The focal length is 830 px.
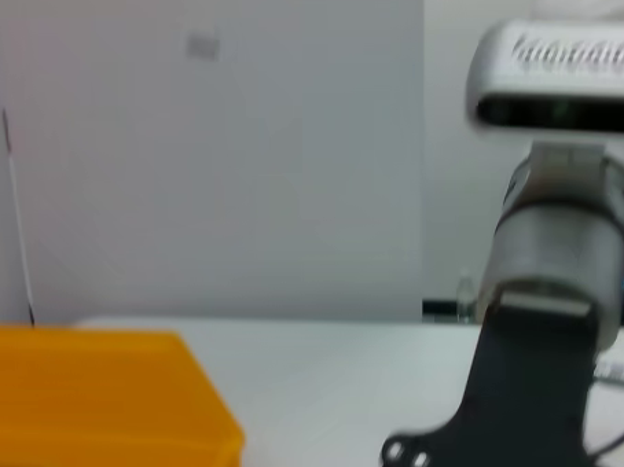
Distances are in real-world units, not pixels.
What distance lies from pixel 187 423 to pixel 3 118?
19.38 inches

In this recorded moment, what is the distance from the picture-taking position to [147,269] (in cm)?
84.9

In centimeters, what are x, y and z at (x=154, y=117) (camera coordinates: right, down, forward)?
(-15.1, -11.2, 80.7)

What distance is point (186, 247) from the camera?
83.8cm

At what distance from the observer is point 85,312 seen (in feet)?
2.851

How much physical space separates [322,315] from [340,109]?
8.15 inches

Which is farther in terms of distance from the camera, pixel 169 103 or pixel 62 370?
pixel 169 103

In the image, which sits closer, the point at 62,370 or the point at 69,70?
the point at 62,370

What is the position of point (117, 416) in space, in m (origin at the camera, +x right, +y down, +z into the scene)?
(-0.106, 0.100, 0.453)

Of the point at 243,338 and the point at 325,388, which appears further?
the point at 243,338

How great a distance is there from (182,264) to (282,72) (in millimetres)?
218

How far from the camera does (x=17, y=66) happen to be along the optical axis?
0.808m

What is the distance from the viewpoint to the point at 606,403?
615mm

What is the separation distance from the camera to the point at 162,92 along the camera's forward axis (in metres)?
0.799

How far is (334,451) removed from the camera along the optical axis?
21.93 inches

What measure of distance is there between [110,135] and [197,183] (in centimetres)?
9.6

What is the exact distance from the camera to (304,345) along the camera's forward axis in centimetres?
74.5

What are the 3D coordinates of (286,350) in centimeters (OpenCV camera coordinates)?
(-2.2, 10.4, 73.6)

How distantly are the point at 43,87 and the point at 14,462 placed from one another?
563 mm

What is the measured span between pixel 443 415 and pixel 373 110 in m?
0.306

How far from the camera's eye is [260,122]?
0.797 m

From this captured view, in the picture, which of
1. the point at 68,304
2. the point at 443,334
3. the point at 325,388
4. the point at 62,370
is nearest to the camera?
the point at 62,370

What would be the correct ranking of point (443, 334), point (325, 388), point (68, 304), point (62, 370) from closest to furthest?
point (62, 370) < point (325, 388) < point (443, 334) < point (68, 304)
